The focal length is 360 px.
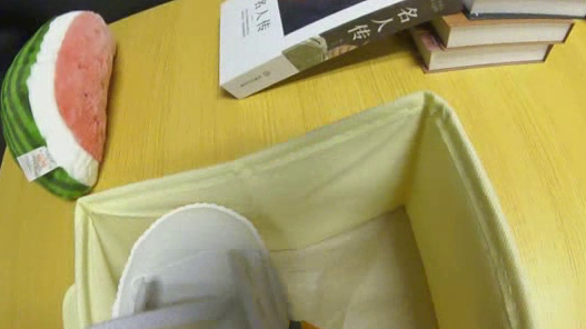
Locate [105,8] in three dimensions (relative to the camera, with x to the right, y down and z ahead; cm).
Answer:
(-33.1, -32.7, 53.6)

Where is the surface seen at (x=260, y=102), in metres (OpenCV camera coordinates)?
(-0.035, -0.078, 0.392)

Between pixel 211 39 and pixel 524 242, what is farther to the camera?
pixel 211 39

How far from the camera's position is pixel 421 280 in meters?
0.266

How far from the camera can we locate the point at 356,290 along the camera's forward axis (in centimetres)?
27.4

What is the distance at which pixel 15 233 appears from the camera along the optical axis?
0.392 m

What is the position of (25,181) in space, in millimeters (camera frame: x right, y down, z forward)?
(-391, 23, 430)

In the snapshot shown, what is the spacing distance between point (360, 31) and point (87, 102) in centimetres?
30.1

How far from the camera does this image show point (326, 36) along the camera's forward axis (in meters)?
0.321

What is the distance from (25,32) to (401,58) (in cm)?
65.4

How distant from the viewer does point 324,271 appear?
28.5 cm

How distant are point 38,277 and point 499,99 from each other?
59.0cm

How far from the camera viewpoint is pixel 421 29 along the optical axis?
0.347 meters

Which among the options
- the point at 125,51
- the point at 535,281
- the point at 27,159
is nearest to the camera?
the point at 535,281

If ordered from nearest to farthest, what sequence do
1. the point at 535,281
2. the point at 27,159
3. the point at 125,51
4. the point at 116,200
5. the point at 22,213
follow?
the point at 116,200
the point at 535,281
the point at 27,159
the point at 22,213
the point at 125,51

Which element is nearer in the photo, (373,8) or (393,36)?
(373,8)

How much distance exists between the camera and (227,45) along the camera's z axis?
0.390 metres

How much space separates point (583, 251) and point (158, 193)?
35.7cm

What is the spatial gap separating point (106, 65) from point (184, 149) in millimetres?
174

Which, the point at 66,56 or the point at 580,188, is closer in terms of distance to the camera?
the point at 580,188

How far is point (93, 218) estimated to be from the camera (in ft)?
0.592

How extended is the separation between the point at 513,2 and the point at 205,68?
361 mm

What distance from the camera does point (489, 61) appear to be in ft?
1.160
